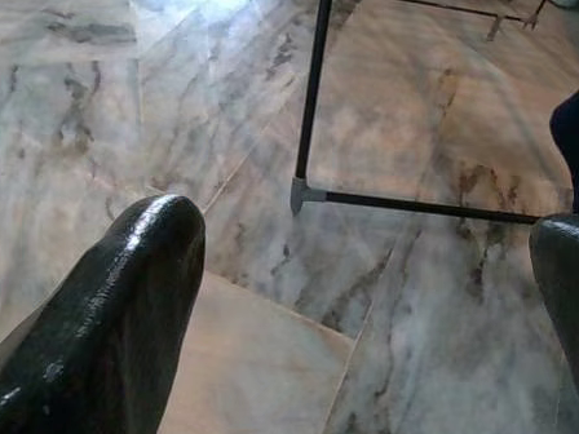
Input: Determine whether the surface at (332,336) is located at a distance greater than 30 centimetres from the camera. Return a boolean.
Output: True
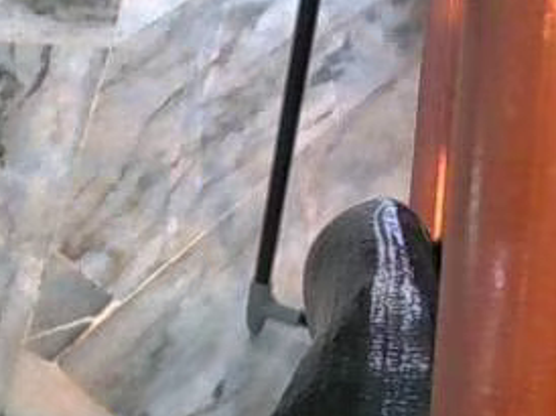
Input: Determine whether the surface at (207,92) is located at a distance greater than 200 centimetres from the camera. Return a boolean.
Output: False
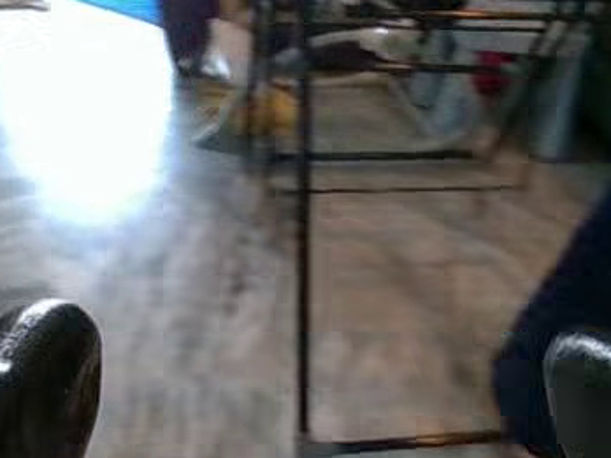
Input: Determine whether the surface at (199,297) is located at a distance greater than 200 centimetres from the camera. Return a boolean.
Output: False
